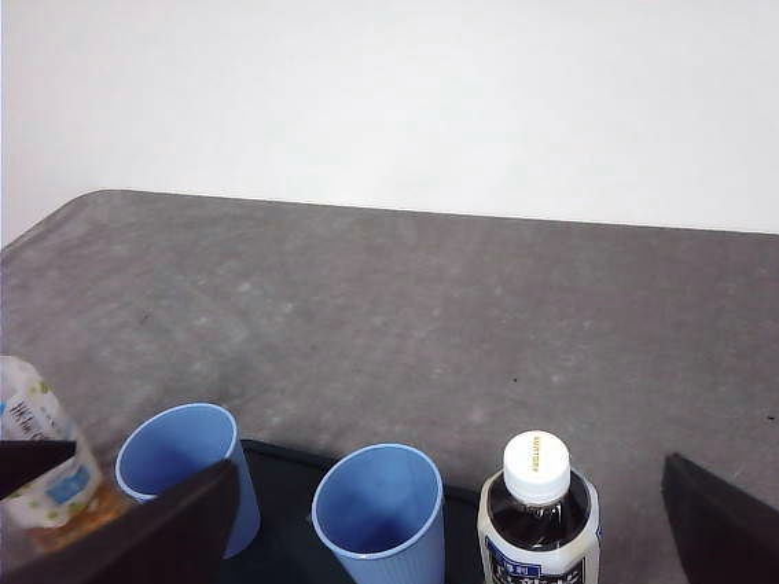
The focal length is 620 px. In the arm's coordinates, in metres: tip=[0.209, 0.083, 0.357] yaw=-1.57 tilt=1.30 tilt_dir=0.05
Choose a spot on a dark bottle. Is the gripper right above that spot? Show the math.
Dark bottle: pixel (540, 564)
Spot straight below the gripper: below the image
Gap right in the image ~ 0.014 m
Gap up in the image ~ 0.085 m
Image right, in the arm's axes = (cos(yaw), sin(yaw)) = (cos(-1.57), sin(-1.57)) = (0.001, -1.000)
Image up, in the arm's axes = (-sin(yaw), cos(yaw)) = (1.000, 0.001)
Move = gap right * image right + gap up * image up = 0.014 * (0.001, -1.000) + 0.085 * (1.000, 0.001) = (0.085, -0.014) m
Goal = tip + move = (0.209, 0.083) + (0.085, -0.014) = (0.294, 0.069) m
Distance to move = sqrt(0.085**2 + (-0.014)**2) = 0.086 m
Lined up (within 0.02 m)? 0.086 >= 0.02, so no
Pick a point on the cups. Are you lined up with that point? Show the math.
Cups: pixel (179, 462)
Spot straight below the gripper: below the image
Gap right in the image ~ -0.252 m
Gap up in the image ~ 0.238 m
Image right, in the arm's axes = (cos(yaw), sin(yaw)) = (cos(-1.57), sin(-1.57)) = (0.001, -1.000)
Image up, in the arm's axes = (-sin(yaw), cos(yaw)) = (1.000, 0.001)
Move = gap right * image right + gap up * image up = -0.252 * (0.001, -1.000) + 0.238 * (1.000, 0.001) = (0.238, 0.252) m
Goal = tip + move = (0.209, 0.083) + (0.238, 0.252) = (0.447, 0.335) m
Distance to move = sqrt(0.238**2 + 0.252**2) = 0.347 m
Lined up (within 0.02 m)? 0.347 >= 0.02, so no
